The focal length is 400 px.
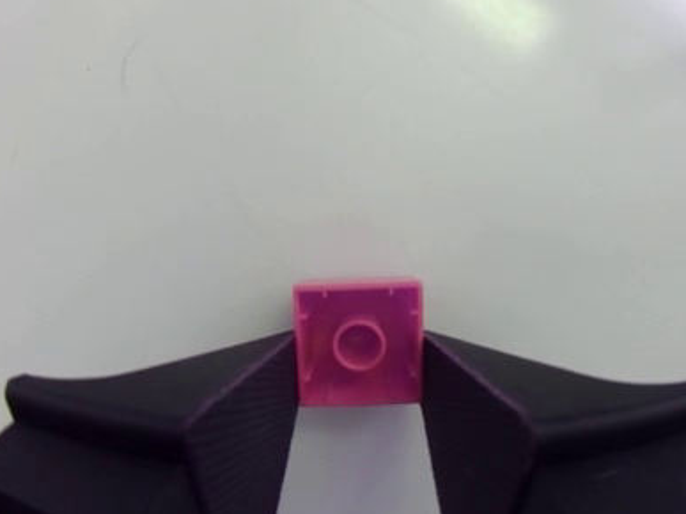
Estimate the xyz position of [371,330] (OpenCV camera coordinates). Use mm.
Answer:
(7, 18, 96)

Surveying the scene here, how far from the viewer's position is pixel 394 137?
11.7 centimetres

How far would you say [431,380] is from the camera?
0.089 meters

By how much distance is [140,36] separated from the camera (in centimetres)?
12.0

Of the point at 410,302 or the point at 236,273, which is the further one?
the point at 236,273

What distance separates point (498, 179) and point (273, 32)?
8.8 centimetres

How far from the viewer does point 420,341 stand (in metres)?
0.097

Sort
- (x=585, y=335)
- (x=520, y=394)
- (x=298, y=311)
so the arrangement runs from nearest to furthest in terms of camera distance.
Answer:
(x=520, y=394) < (x=298, y=311) < (x=585, y=335)

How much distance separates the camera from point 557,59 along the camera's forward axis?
0.113m

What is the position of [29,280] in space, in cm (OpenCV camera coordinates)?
(-12.6, 1.2, 12.6)

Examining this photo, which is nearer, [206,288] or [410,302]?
[410,302]

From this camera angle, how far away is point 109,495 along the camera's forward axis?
35mm

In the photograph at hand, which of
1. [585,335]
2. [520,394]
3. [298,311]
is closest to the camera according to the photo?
[520,394]

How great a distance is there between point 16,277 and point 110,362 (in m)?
0.059

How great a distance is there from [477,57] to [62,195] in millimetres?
156

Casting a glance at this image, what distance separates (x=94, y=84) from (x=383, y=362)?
14.1cm

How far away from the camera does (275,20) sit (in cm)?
11.7

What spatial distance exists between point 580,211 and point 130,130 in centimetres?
15.6

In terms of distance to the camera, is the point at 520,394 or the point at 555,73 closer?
the point at 520,394

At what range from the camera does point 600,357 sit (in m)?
0.117

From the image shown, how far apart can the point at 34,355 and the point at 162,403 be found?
132mm

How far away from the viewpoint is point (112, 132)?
0.122 metres

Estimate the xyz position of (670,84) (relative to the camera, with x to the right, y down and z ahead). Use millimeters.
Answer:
(133, -68, 111)
